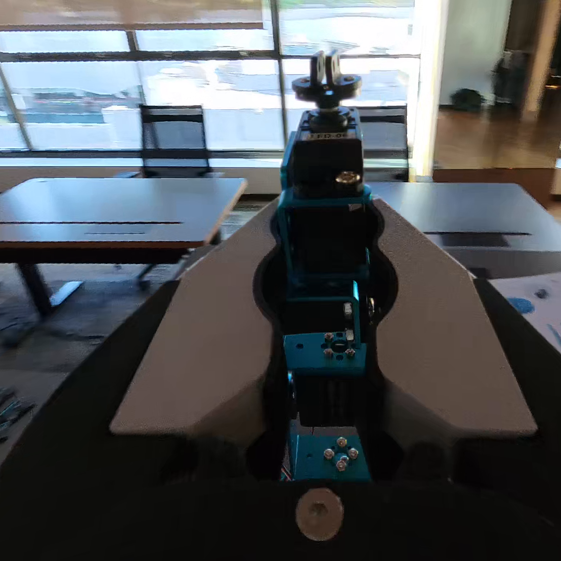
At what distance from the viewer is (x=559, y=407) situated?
63 mm

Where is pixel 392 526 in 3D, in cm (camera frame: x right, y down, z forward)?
(1.4, 2.9, 5.1)

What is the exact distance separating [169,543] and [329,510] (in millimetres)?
20

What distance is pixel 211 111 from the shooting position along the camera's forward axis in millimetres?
3550

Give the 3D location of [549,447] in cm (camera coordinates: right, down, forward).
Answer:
(4.2, 2.5, 5.9)

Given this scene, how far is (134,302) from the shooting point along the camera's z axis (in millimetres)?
2482

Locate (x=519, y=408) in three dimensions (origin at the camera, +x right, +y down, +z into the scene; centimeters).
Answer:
(4.0, 2.1, 6.4)

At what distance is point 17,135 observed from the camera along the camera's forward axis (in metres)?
3.986

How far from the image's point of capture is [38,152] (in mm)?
4023

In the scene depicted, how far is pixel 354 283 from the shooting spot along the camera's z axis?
0.395 feet

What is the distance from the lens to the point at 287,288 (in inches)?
4.84

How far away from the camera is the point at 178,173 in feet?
8.640

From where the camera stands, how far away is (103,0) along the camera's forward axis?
3.116 meters

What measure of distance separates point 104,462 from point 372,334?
0.161 feet
